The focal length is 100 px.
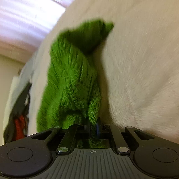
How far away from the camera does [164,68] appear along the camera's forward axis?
0.132m

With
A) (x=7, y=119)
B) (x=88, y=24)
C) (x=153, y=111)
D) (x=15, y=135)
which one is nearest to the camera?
(x=153, y=111)

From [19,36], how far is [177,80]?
1.838 metres

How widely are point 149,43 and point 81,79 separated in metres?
0.150

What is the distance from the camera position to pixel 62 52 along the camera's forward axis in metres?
0.196

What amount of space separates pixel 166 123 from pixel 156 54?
0.387 ft

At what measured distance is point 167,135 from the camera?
0.339 feet

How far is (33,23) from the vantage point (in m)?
1.145

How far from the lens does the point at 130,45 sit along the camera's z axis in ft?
0.640

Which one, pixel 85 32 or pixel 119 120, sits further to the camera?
pixel 85 32

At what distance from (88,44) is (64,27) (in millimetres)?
519

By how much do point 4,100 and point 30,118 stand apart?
1123mm

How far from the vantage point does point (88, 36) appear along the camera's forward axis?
0.227 metres

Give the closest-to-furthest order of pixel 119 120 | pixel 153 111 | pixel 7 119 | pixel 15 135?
pixel 153 111, pixel 119 120, pixel 15 135, pixel 7 119

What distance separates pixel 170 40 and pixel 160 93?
0.347 feet

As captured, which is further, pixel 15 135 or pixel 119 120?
pixel 15 135

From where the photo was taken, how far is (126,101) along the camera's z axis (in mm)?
170

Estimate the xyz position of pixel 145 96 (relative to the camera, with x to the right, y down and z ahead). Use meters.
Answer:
(0.089, 0.010, 0.146)

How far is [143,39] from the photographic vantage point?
0.175 meters

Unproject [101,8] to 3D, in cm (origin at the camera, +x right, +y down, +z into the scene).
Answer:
(4.8, -33.9, 33.4)

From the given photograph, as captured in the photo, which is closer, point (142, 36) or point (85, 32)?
point (142, 36)

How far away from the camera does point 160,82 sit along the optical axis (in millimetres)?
133

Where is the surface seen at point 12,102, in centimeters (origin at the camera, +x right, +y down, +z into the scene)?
(-86.1, 12.4, 91.5)
